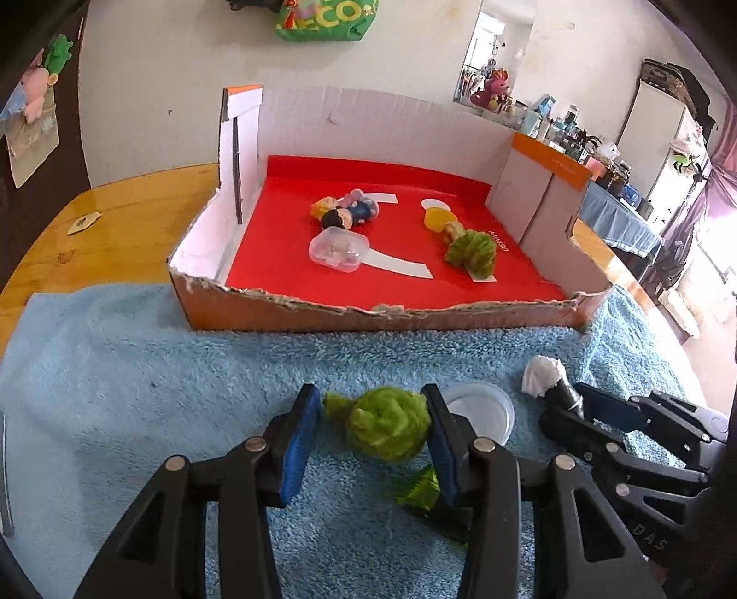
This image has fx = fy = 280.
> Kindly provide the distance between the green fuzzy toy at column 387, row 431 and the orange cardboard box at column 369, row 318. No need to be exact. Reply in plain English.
It comes to 2in.
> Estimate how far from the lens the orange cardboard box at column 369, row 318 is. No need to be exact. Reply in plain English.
It's roughly 5in from the lens.
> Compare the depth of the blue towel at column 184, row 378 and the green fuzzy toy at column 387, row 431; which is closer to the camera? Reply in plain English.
It's the green fuzzy toy.
